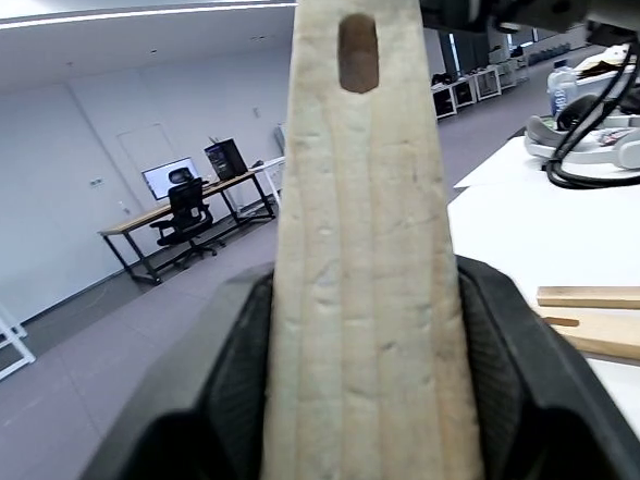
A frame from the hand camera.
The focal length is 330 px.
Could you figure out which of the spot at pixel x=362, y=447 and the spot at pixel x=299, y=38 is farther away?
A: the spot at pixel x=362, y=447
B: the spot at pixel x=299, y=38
B: the spot at pixel x=299, y=38
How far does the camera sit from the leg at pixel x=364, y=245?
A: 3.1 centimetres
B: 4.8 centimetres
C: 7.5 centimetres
C: 7.5 centimetres
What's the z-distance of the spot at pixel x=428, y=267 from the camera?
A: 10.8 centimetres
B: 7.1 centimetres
B: 7.1 centimetres
